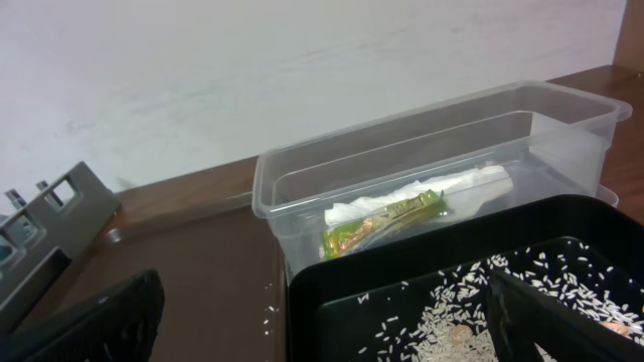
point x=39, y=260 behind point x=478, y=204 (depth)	3.6 in
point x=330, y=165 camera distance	15.1 in
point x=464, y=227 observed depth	11.2 in
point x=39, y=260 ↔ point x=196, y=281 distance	9.1 in
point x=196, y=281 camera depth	14.4 in
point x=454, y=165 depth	10.0 in
